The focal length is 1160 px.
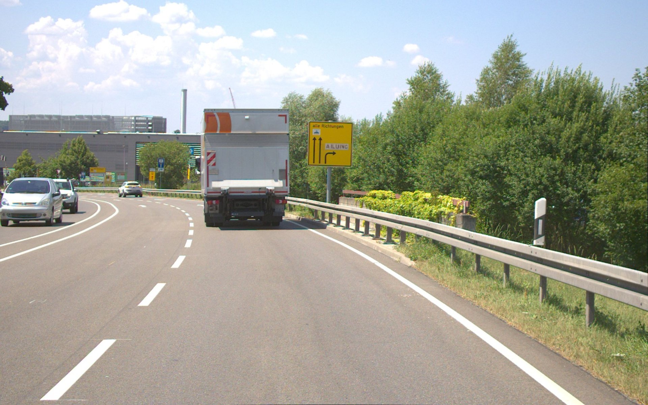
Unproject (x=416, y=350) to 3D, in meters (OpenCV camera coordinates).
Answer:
(0.83, 1.33, 10.21)

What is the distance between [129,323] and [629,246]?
3109 cm

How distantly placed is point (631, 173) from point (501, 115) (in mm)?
13315

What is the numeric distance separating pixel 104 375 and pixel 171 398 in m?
1.19

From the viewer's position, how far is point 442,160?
5880 centimetres

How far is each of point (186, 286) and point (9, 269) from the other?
4108 millimetres

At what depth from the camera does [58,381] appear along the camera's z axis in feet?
28.5

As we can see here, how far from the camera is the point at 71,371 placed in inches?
360

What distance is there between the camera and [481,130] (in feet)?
165

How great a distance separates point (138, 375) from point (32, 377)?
2.60 feet

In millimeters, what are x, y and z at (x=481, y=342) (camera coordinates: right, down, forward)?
(1475, 1324, 10694)

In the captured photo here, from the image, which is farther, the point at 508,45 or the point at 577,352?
the point at 508,45

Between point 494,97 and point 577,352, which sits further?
point 494,97

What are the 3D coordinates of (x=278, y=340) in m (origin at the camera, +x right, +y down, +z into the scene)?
(-0.40, 1.32, 10.84)

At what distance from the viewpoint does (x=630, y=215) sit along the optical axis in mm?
38245

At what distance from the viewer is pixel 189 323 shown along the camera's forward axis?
11990mm

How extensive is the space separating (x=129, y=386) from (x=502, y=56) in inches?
2175

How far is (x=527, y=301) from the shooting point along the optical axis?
13805 millimetres

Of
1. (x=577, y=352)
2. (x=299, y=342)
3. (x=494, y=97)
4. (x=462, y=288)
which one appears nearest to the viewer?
(x=577, y=352)

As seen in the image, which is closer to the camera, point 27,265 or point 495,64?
point 27,265

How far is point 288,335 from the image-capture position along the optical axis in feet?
36.4

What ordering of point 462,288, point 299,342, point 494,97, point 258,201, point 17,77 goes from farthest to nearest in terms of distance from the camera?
point 494,97
point 17,77
point 258,201
point 462,288
point 299,342

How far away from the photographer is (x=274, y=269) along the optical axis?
61.9ft
